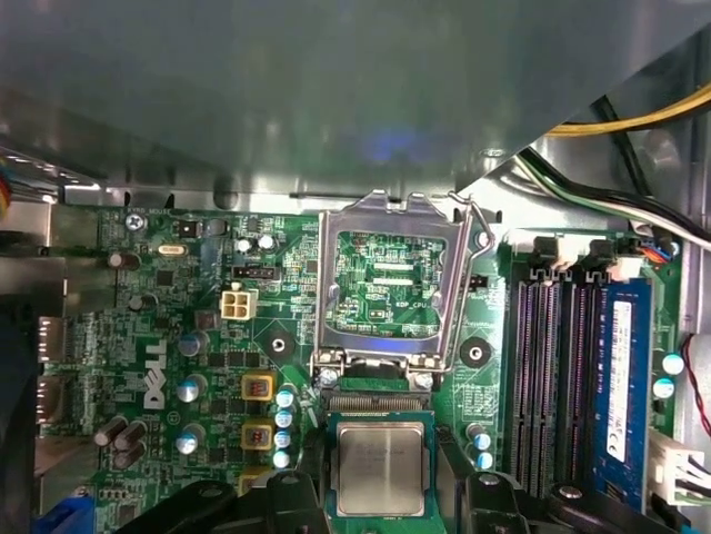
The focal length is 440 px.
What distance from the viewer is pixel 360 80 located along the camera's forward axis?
0.217ft

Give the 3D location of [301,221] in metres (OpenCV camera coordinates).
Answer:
(-0.021, -0.019, 0.167)

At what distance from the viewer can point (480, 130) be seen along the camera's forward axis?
0.282ft

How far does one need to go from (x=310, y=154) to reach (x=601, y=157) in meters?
0.132

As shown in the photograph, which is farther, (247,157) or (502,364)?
(502,364)

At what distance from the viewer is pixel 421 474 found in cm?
14.9

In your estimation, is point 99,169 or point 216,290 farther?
point 216,290

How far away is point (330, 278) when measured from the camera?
0.532ft

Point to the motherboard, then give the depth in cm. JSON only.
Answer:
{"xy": [168, 334], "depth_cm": 16.6}

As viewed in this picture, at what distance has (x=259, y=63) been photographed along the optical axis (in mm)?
62

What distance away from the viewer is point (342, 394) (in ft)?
0.544

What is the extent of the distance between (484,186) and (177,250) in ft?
0.403

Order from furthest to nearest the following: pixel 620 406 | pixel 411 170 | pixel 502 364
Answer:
pixel 502 364, pixel 620 406, pixel 411 170

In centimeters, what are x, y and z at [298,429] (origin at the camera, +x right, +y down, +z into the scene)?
(-2.1, 5.8, 16.2)

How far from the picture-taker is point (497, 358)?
16.8 centimetres

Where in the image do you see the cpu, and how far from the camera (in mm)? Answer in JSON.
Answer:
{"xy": [380, 467], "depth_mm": 149}

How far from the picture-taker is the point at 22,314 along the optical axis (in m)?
0.108

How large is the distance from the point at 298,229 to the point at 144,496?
11.7 centimetres
